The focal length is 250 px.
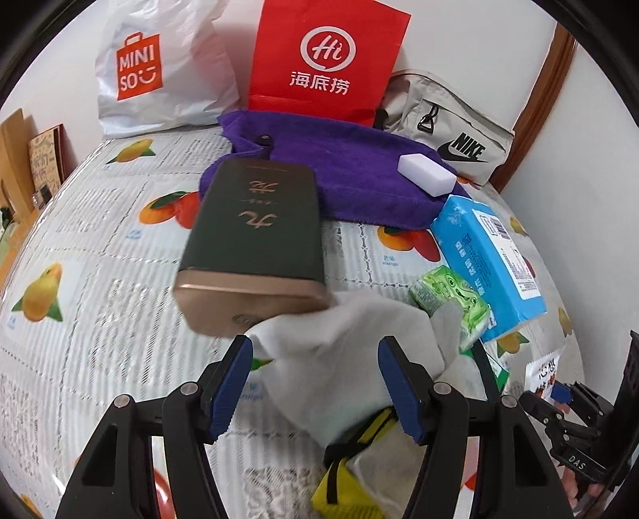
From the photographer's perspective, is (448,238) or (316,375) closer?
(316,375)

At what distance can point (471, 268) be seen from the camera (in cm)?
21.6

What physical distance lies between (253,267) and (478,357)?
203mm

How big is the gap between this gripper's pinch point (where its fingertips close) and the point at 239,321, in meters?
0.04

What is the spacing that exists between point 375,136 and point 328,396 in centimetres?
40.0

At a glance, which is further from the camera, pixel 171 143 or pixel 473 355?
pixel 171 143

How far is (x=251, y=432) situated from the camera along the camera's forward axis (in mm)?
122

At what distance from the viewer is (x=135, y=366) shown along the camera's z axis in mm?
122

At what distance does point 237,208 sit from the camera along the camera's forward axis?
136 mm

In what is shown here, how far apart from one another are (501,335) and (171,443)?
25.5 centimetres

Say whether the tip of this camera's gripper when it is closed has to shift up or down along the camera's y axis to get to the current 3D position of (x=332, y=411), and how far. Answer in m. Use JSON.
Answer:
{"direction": "down", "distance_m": 0.038}

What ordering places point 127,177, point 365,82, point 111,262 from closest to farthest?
point 111,262 → point 127,177 → point 365,82

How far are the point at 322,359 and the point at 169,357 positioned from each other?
10.1cm

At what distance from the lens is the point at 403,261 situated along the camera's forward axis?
235mm

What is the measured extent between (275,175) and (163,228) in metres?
0.12

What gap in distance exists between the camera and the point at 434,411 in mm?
64

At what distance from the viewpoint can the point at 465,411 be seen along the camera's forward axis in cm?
5.8

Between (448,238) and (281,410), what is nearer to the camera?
(281,410)

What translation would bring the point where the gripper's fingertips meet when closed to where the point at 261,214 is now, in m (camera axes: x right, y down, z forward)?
(-0.031, -0.071, 0.007)

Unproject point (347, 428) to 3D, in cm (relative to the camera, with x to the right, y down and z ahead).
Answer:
(1.8, 8.4, 11.8)

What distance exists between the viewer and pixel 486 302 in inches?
7.71

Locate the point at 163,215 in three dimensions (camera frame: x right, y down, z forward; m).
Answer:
(-0.146, -0.059, 0.197)

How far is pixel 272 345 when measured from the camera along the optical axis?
118 mm

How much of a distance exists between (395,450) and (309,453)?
5.3cm

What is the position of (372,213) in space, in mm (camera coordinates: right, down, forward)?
(58, -64, 237)

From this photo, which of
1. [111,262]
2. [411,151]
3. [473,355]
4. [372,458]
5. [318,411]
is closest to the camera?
[372,458]

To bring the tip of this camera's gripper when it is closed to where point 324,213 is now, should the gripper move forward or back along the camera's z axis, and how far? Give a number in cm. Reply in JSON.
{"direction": "forward", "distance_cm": 9.9}
